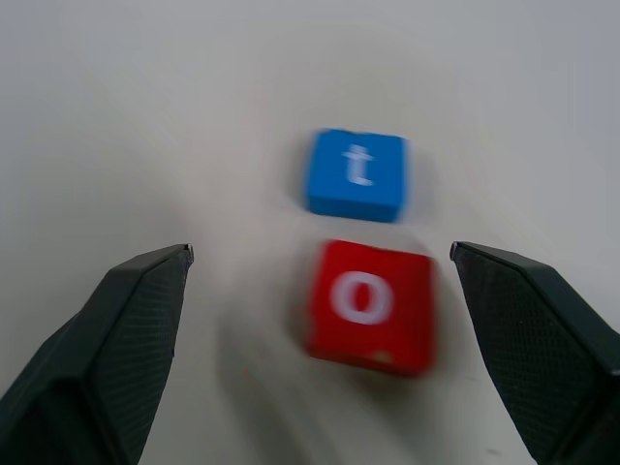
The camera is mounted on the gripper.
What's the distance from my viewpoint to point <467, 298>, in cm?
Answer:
9.6 centimetres
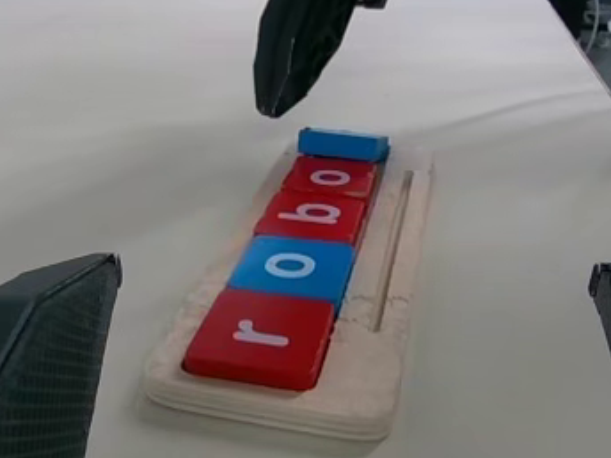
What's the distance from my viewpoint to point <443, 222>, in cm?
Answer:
25.7 centimetres
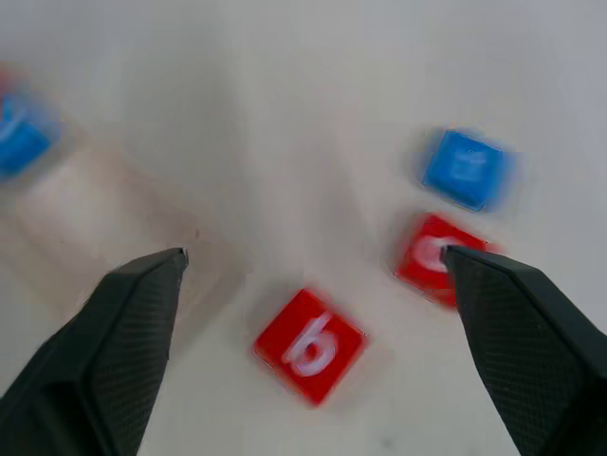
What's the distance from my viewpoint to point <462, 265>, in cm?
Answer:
9.4 centimetres
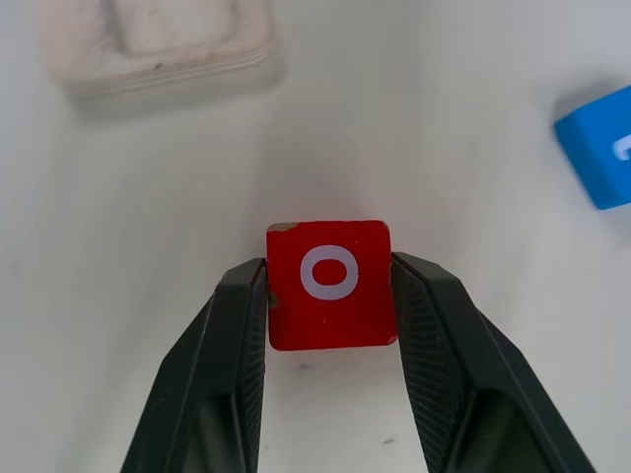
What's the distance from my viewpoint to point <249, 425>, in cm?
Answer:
6.6 centimetres
